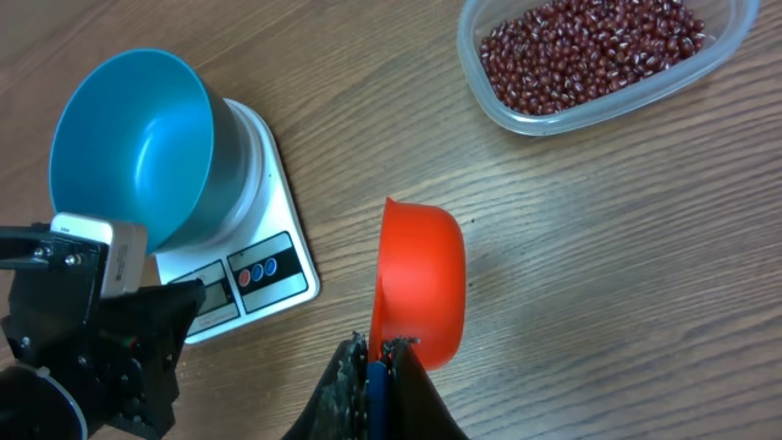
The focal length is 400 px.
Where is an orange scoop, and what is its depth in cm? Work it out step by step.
Location: (422, 279)
Opposite edges: (376, 280), (465, 290)
Size in the image = sqrt((465 - 376)**2 + (290 - 280)**2) = 90 px
Physical size ~ 3.0 cm
Distance = focal length * physical size / size in the image = 400 * 3.0 / 90 = 13.3 cm
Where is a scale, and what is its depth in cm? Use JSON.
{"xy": [251, 263], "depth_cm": 35.6}
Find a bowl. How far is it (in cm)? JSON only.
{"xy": [606, 105], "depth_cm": 23.6}
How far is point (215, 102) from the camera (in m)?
0.297
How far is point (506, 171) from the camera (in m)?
0.319
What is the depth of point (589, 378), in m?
0.284
